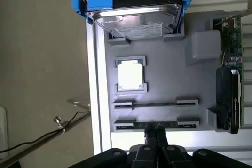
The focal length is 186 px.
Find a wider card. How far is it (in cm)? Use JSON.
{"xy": [231, 93], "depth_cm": 24.8}
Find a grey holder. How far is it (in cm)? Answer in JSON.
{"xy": [198, 75], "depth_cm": 31.9}
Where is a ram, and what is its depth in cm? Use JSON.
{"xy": [172, 123], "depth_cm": 32.1}
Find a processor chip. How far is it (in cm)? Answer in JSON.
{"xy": [129, 75], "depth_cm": 32.0}
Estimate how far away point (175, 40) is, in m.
0.32
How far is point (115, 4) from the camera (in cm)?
18.4
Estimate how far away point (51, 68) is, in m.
1.29
